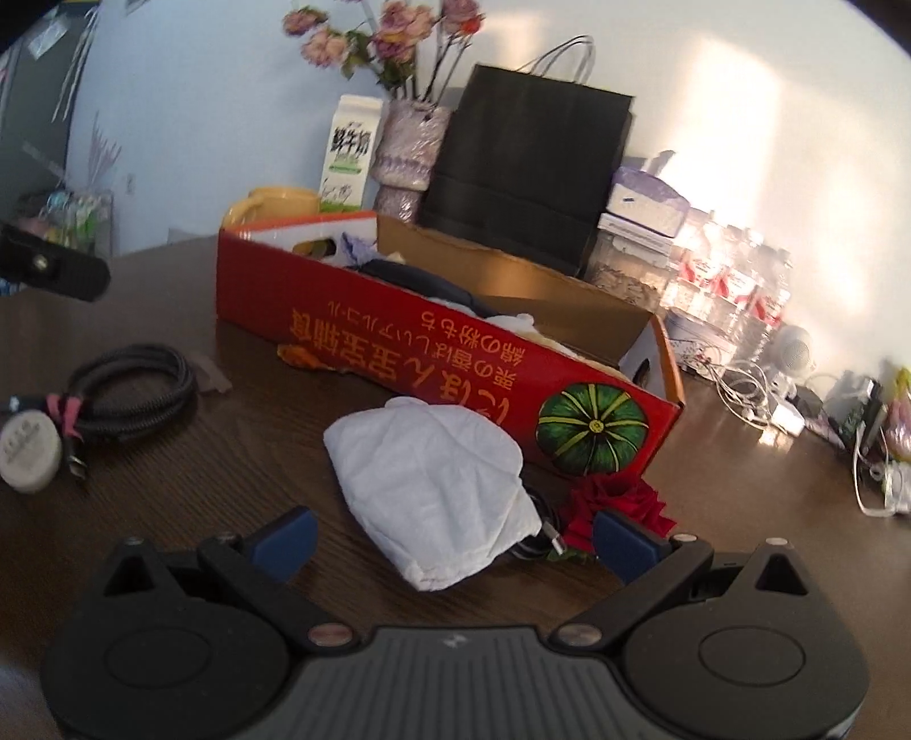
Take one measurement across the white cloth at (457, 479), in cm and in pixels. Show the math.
True size ~ 7.7 cm
Edge pixels: (355, 517), (522, 455)
Apparent size = sqrt((522 - 355)**2 + (517 - 455)**2) = 178 px
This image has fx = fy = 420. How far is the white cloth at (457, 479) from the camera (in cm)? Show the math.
Depth = focal length * true size / apparent size = 420 * 7.7 / 178 = 18.2 cm
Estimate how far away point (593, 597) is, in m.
0.172
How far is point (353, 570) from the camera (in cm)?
15.6
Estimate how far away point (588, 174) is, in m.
0.482
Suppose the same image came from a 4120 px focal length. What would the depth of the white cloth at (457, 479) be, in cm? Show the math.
Depth = focal length * true size / apparent size = 4120 * 7.7 / 178 = 178.2 cm
